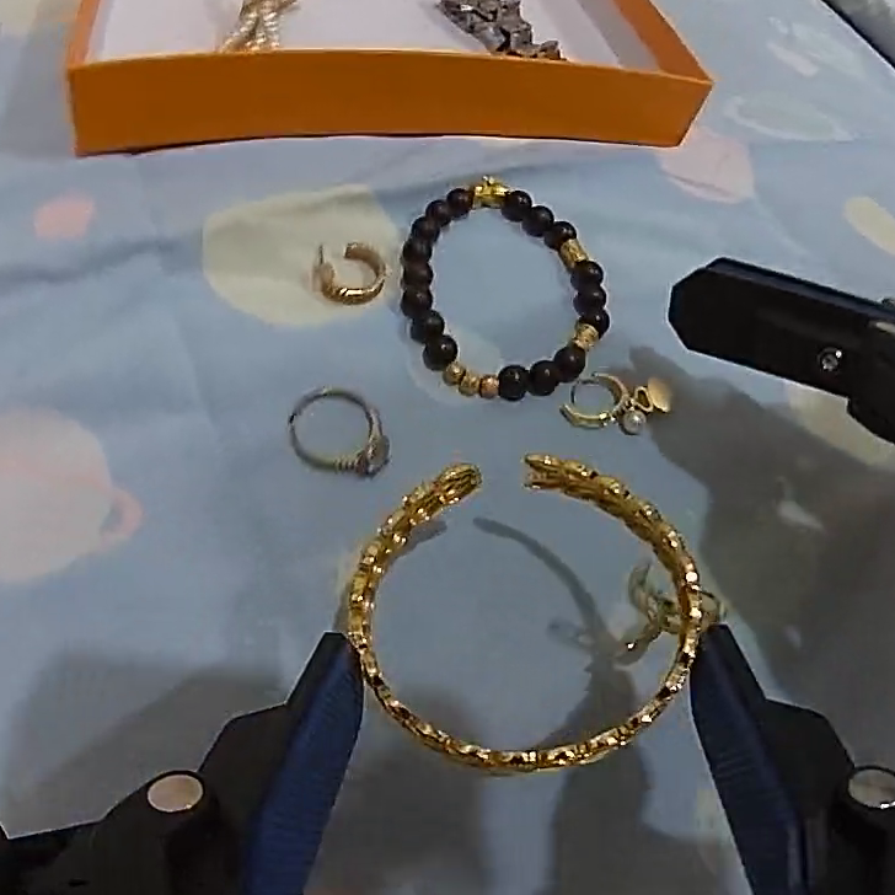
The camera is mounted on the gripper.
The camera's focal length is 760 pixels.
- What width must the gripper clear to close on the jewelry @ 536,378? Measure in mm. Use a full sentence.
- A grasp on the jewelry @ 536,378 requires a jaw opening of about 57 mm.
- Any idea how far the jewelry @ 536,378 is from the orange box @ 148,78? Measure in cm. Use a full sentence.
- Taking depth into account, the jewelry @ 536,378 and the orange box @ 148,78 are 13.4 cm apart.
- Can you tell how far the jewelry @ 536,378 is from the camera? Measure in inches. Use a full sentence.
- The camera sees the jewelry @ 536,378 at a depth of 7.3 in.
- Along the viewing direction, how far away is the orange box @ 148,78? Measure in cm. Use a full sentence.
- The orange box @ 148,78 sits 16.8 cm from the camera.
